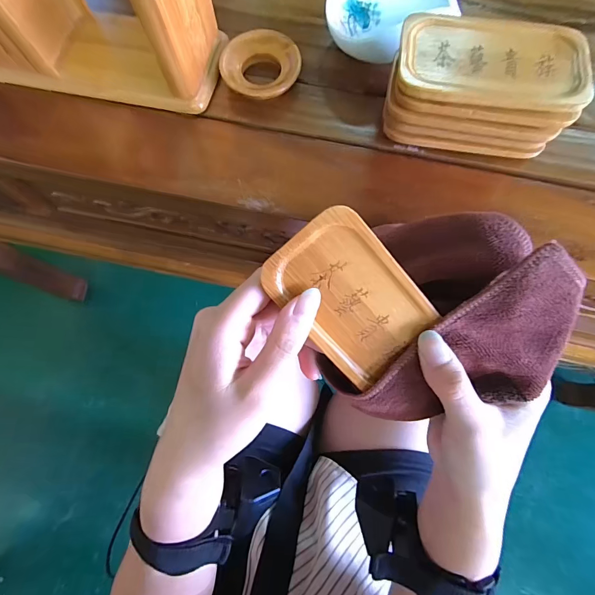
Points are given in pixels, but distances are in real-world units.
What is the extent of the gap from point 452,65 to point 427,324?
15.1 centimetres

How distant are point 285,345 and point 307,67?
8.98 inches

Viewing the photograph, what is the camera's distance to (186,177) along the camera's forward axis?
25.0 cm

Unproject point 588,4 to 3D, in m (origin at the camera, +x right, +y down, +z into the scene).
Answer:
(0.233, -0.234, 0.284)

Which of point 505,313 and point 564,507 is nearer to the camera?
point 505,313

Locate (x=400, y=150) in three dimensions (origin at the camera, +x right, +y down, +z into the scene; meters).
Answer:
(0.073, -0.105, 0.254)

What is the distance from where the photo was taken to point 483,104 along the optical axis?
0.204 metres

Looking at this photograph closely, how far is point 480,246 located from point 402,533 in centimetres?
21.1

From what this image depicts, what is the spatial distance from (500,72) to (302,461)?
1.319 feet

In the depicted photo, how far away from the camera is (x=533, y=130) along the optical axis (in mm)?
213

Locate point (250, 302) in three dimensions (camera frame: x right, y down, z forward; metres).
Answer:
(-0.024, 0.002, 0.181)

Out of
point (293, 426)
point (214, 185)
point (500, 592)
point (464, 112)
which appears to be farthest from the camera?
point (500, 592)

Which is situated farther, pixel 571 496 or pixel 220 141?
pixel 571 496

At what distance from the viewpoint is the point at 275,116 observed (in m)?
0.267

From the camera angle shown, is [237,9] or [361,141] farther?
[237,9]

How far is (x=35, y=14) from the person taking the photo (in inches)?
9.85

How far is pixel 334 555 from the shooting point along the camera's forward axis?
0.338m

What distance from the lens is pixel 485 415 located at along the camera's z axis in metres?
0.188

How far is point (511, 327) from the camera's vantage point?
17.8 centimetres

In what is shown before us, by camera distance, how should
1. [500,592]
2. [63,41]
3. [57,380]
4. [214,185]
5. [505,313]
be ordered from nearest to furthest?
[505,313] < [214,185] < [63,41] < [500,592] < [57,380]

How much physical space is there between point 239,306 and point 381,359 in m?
0.083

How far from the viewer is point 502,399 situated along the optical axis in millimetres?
189

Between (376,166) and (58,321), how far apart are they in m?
1.365
